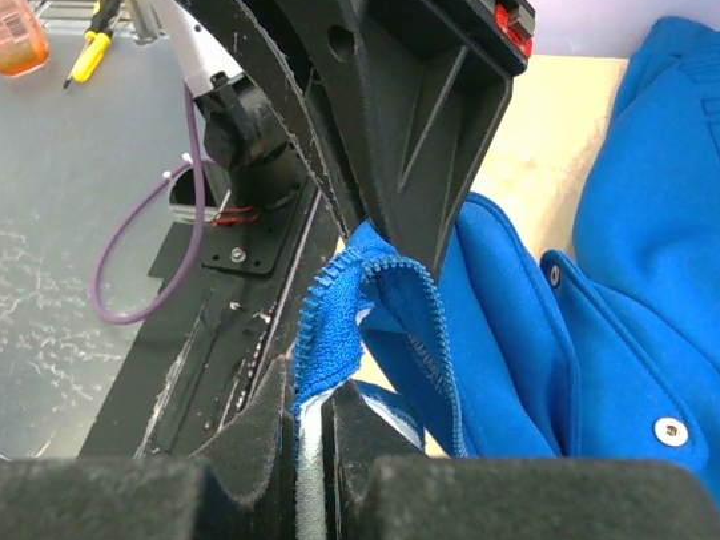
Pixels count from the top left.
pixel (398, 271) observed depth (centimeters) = 17.1
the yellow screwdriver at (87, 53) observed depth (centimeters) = 75.9
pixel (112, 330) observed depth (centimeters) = 50.6
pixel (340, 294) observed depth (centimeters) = 13.7
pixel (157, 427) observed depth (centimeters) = 44.6
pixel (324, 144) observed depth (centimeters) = 17.5
